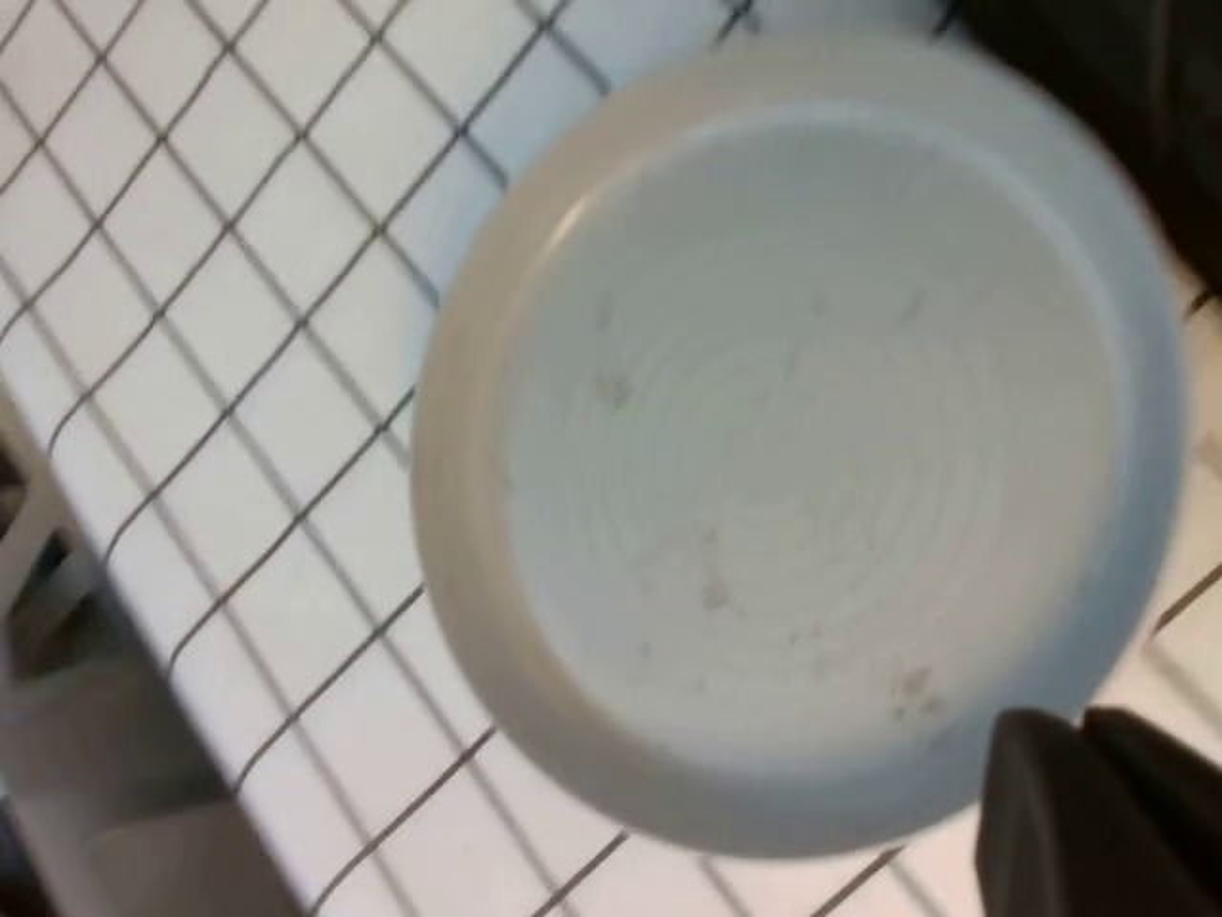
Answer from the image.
### Tell me how wide the plate is. Answer in a sentence.
The real-world width of the plate is close to 215 mm.

### Can you tell how far the plate is from the camera? Answer in a sentence.
The image puts the plate at a depth of 325 mm.

